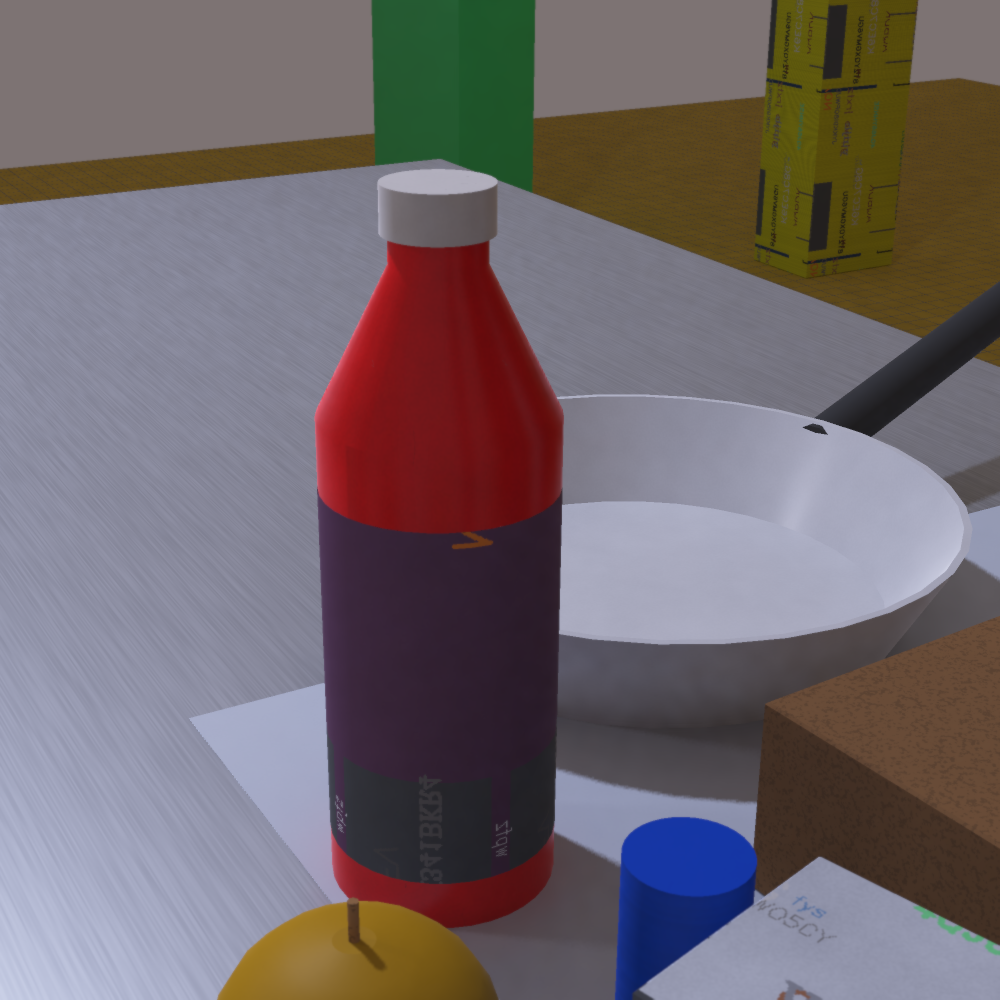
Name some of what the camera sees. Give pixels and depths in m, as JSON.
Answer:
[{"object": "pan", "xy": [748, 542], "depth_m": 0.690}]

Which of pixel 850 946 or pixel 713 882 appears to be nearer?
pixel 850 946

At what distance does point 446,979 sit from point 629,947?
1.61 inches

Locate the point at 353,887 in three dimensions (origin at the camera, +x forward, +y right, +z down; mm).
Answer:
(466, -42, 110)

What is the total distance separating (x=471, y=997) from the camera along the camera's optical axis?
354mm

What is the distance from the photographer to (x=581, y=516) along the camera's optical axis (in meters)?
0.71

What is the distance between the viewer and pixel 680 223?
164.80 inches

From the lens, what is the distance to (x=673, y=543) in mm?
689

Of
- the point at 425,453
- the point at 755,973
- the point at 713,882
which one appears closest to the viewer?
the point at 755,973

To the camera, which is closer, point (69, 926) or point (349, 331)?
point (69, 926)

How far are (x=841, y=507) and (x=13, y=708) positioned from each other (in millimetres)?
341

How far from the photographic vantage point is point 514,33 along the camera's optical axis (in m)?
3.63

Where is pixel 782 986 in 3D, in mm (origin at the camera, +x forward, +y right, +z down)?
(306, 53, 91)

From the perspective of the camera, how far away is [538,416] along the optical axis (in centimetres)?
41.6

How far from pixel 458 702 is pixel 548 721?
0.115 ft

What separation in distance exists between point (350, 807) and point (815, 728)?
0.425ft

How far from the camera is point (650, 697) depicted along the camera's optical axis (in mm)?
543

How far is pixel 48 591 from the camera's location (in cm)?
65.2
